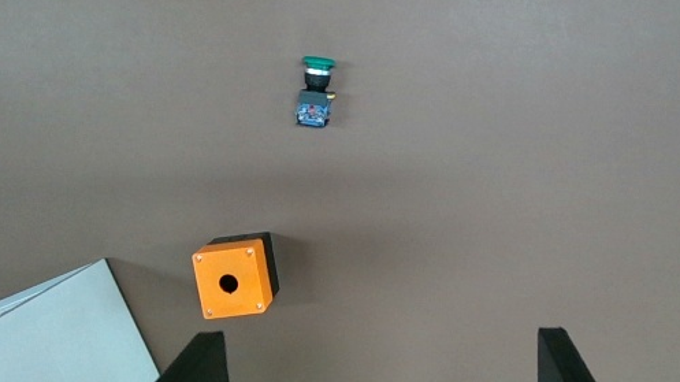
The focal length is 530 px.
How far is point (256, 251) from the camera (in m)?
0.598
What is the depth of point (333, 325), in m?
0.662
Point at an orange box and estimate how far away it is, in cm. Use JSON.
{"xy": [237, 274], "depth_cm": 59.0}
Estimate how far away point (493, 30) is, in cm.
61.3
